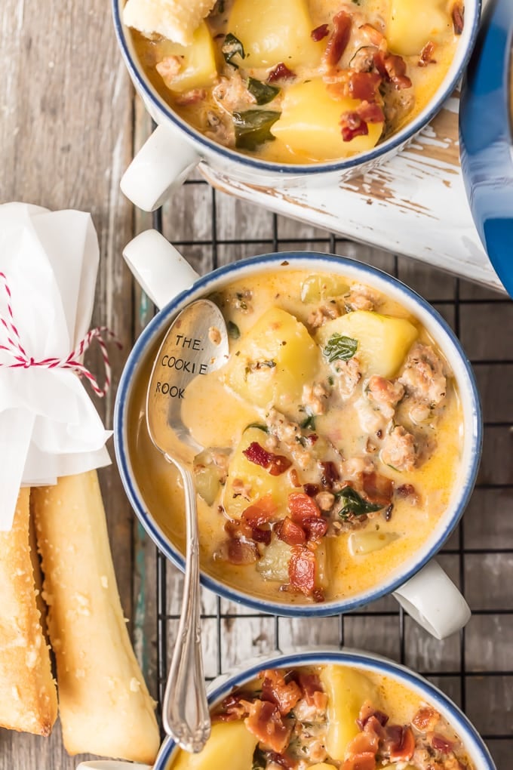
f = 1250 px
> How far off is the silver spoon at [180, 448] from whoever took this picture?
43.8 centimetres.
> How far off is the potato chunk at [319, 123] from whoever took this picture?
41.5 centimetres.
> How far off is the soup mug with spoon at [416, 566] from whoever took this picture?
42.6 centimetres.
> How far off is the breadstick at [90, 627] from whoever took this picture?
48.0 centimetres.
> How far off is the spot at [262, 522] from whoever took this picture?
43.7 centimetres.
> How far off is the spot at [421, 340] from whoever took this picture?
43.9 centimetres.
